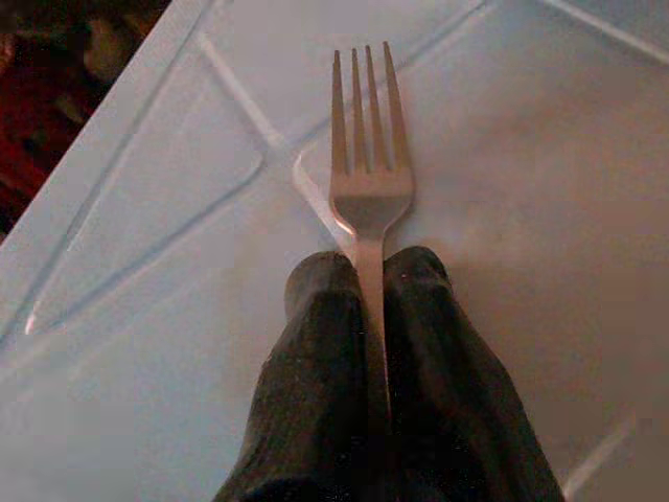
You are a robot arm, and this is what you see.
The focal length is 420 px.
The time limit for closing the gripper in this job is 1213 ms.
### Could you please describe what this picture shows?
The picture shows a metal fork between two dark gripper fingers, over a pale surface with raised lines, with a dark reddish area in the top left corner.

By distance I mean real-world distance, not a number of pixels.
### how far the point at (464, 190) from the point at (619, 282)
Roughly 42 millimeters.

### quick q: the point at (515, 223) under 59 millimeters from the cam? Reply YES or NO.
NO.

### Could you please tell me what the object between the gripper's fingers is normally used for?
It is normally used for picking up and eating food.

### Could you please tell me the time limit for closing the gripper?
The time limit for closing the gripper is 1213 ms.

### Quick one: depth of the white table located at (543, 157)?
Roughly 112 millimeters.

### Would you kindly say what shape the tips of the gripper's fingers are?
The tips of the gripper's fingers are rounded.

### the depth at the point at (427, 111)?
Roughly 130 millimeters.

